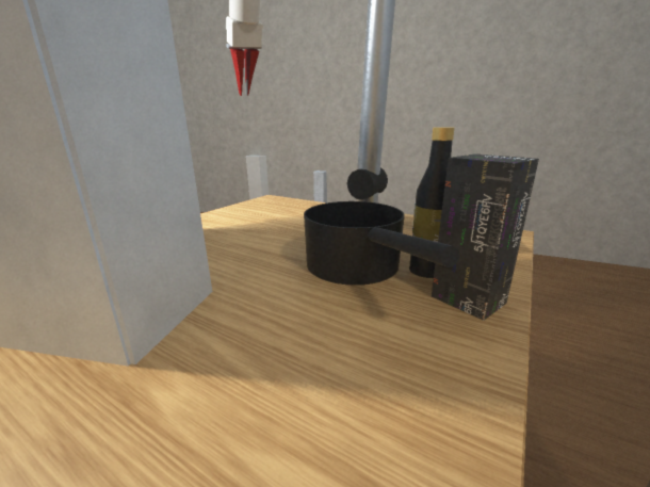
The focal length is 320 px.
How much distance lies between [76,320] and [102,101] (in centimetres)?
21.9

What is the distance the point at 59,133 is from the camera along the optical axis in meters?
0.26

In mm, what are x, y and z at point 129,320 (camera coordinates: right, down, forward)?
(-202, 79, 334)

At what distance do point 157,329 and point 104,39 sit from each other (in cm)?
29.4

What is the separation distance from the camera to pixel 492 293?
1.334 feet

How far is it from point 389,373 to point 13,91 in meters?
0.41

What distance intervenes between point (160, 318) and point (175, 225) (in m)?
0.11

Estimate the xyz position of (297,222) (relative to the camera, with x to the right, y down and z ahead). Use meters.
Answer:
(-0.068, -0.055, 0.825)

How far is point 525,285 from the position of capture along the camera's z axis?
502mm

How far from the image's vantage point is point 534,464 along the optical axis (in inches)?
44.29

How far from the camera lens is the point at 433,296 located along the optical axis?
1.535 feet

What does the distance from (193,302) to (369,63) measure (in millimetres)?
553

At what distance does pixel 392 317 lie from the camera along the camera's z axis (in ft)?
1.39

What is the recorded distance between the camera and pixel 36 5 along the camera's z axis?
0.761ft

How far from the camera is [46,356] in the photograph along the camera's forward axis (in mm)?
360

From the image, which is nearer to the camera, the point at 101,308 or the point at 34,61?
the point at 34,61

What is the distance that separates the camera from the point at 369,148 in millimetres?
699

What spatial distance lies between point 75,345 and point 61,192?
174 mm

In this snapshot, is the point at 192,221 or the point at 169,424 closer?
the point at 169,424

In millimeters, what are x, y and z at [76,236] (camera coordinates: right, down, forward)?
(-226, -7, 295)

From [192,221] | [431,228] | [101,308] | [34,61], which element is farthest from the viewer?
[431,228]

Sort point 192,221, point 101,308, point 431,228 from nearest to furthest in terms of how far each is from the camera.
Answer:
point 101,308 → point 192,221 → point 431,228

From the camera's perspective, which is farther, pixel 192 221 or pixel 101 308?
pixel 192 221
